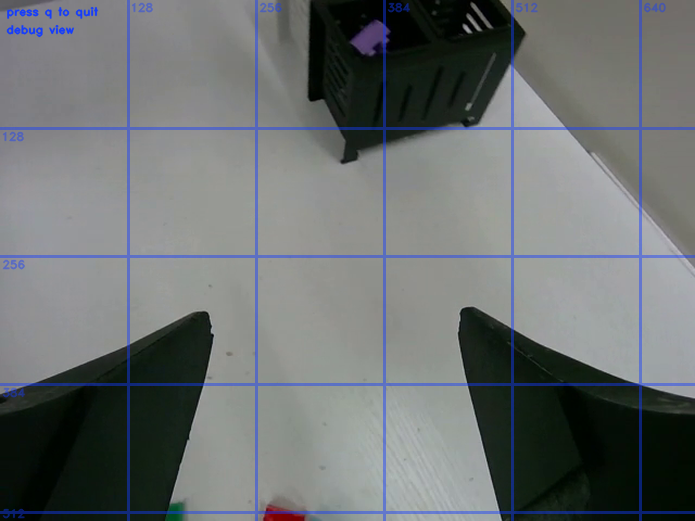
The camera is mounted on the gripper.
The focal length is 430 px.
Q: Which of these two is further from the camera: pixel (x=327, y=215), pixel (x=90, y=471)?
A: pixel (x=327, y=215)
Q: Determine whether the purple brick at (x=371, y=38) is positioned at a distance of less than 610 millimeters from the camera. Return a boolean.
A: true
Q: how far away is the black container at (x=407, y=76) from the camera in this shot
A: 403 millimeters
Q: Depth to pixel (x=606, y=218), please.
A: 498 millimeters
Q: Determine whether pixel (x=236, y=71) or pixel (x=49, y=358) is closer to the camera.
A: pixel (x=49, y=358)
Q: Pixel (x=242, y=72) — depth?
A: 532 millimeters
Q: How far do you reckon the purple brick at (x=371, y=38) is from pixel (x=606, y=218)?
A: 338 millimeters
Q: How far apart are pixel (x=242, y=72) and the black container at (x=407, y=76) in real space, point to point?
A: 236 millimeters
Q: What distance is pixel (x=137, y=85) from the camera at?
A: 508 millimeters
